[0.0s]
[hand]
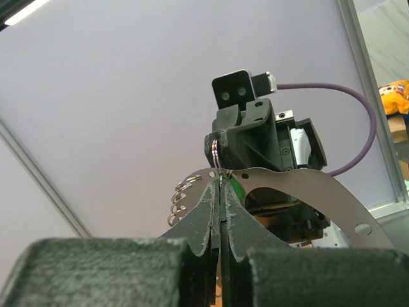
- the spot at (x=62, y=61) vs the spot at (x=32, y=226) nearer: spot at (x=62, y=61)
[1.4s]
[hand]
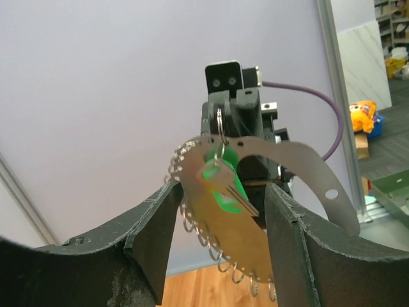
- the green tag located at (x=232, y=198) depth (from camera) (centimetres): 16.2
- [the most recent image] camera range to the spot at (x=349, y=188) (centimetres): 83.0
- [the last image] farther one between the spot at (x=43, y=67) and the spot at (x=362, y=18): spot at (x=362, y=18)
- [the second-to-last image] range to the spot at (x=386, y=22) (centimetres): 318.6
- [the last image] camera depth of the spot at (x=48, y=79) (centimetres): 78.1
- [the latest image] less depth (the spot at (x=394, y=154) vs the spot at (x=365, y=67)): spot at (x=394, y=154)
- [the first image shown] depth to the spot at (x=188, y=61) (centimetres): 73.7
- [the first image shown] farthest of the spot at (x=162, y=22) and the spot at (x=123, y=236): spot at (x=123, y=236)
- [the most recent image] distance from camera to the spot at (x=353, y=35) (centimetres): 339.3
